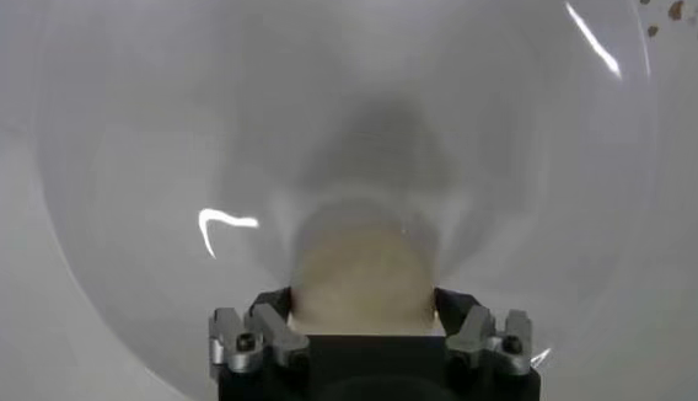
* **foreground pick, the bun located at 360,276 vs the spot at pixel 643,338:** The bun located at 360,276
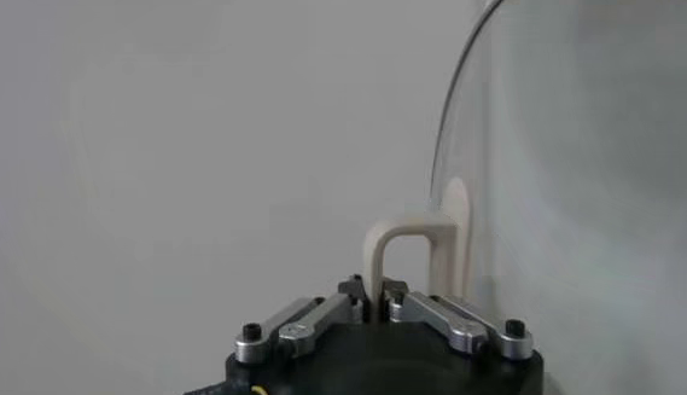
* **foreground pick, the spot at pixel 11,99 vs the spot at pixel 663,243:** The spot at pixel 663,243
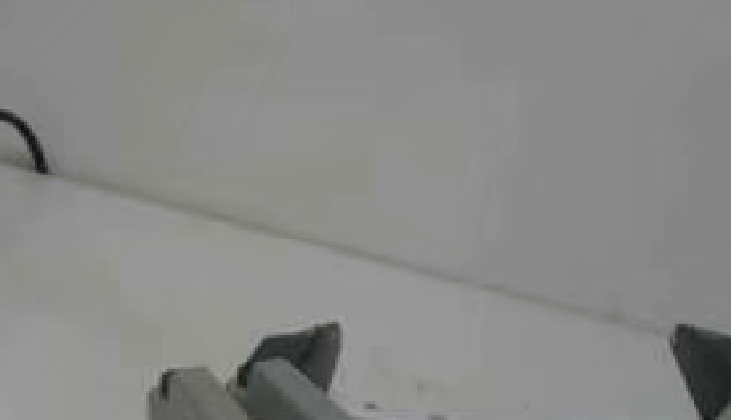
* **foreground pick, the spot at pixel 570,17 vs the spot at pixel 229,112:** The spot at pixel 570,17
